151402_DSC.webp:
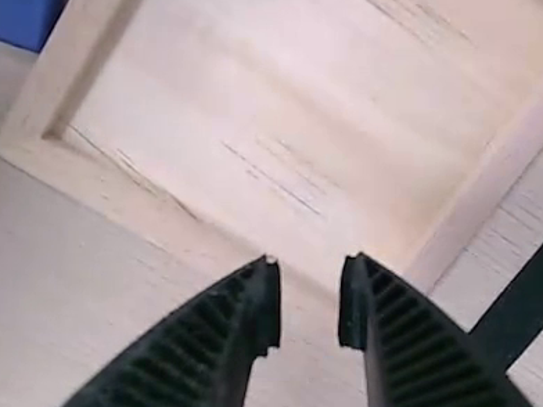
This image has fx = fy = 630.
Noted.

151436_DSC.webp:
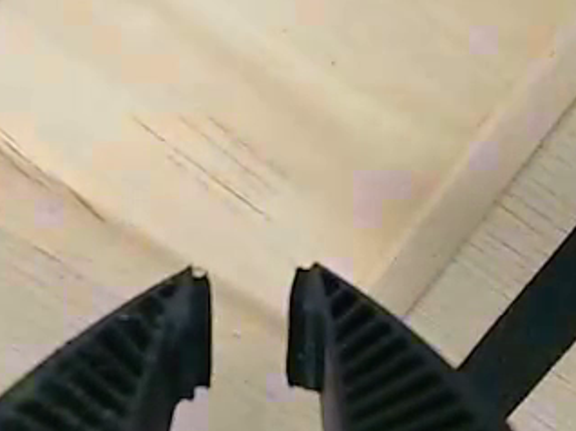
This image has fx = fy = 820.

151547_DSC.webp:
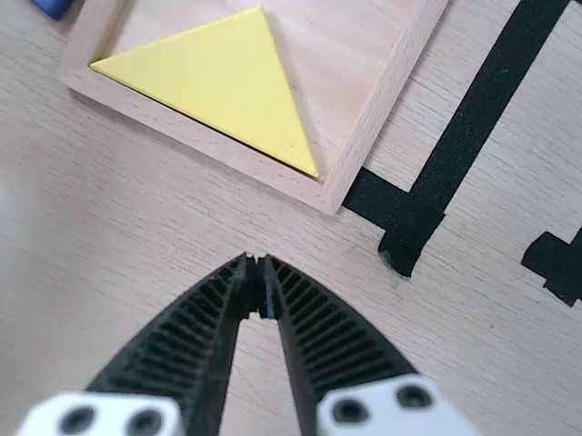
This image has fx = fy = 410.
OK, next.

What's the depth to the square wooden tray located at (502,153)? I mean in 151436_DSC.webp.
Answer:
6.9 inches
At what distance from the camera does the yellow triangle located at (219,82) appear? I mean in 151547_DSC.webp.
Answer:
6.6 inches
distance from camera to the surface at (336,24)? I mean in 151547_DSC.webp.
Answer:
6.6 inches
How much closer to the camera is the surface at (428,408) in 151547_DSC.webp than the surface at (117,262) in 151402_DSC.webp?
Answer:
4.5 inches
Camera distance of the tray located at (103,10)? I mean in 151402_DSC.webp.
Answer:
6.3 inches
